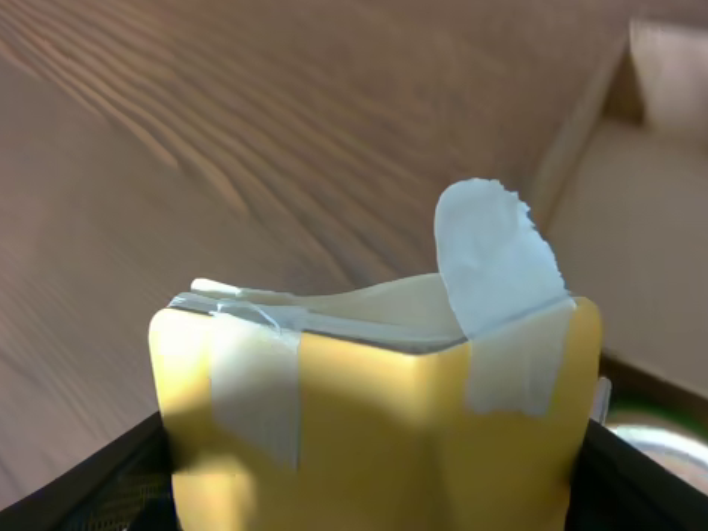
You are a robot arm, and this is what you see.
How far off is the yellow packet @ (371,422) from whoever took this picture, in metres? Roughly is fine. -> The yellow packet @ (371,422) sits about 0.08 metres away.
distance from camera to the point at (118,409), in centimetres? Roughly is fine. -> It's about 32 centimetres away.
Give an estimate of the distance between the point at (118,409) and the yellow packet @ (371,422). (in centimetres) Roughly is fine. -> It's about 30 centimetres.
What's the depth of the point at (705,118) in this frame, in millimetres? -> It's 204 millimetres away.
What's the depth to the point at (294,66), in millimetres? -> Roughly 289 millimetres.
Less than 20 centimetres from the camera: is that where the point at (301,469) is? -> yes
